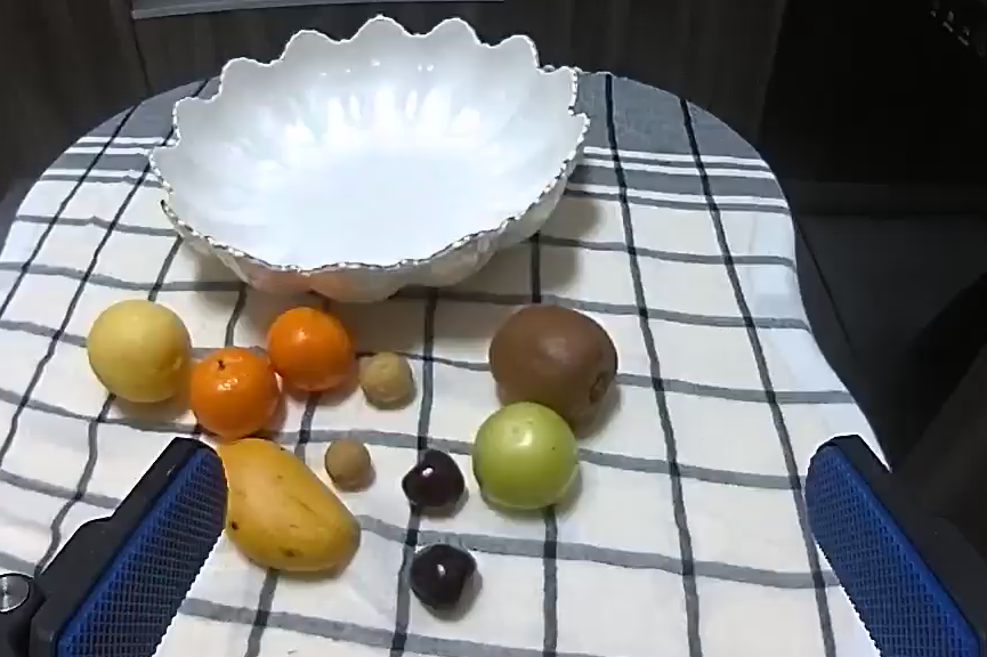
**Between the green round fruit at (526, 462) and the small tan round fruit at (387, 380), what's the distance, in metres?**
It's about 0.091 metres.

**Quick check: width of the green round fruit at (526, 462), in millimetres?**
It's about 45 millimetres across.

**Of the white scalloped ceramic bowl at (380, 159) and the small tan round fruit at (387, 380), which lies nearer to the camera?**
The small tan round fruit is closest.

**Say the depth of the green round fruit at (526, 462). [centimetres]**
28.6 centimetres from the camera.

